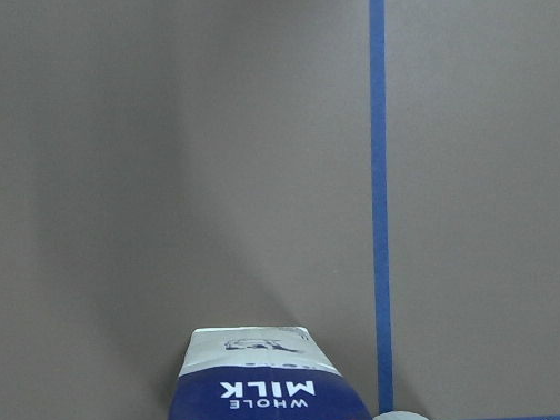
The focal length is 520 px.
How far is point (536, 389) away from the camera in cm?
35.4

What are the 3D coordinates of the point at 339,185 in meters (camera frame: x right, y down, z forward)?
(0.039, -0.017, 0.346)

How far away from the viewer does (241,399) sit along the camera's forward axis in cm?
21.6

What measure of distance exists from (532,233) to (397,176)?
10.3 cm

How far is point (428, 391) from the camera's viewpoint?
0.346 metres

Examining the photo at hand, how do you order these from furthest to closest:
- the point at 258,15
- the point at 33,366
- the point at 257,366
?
the point at 258,15 > the point at 33,366 > the point at 257,366

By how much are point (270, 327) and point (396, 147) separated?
0.147m

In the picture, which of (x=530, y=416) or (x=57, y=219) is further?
(x=530, y=416)

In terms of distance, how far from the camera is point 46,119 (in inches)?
12.87

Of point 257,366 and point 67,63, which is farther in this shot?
point 67,63

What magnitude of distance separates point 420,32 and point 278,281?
0.193m

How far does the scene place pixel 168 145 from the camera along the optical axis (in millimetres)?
335

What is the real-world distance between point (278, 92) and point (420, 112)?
0.319 ft

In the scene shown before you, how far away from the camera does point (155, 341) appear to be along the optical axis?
327mm

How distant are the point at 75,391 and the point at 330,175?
0.216 meters

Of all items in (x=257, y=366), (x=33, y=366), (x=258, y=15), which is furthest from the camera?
(x=258, y=15)

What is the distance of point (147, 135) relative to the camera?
333 mm

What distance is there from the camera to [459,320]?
35.0cm

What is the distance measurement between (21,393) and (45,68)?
207 mm

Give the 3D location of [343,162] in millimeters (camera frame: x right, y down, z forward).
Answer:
(42, -31, 347)

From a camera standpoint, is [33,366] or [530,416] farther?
[530,416]

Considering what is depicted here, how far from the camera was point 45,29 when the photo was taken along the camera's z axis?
0.330 meters

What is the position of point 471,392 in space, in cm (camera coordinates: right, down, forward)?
(13.0, 12.4, 34.9)
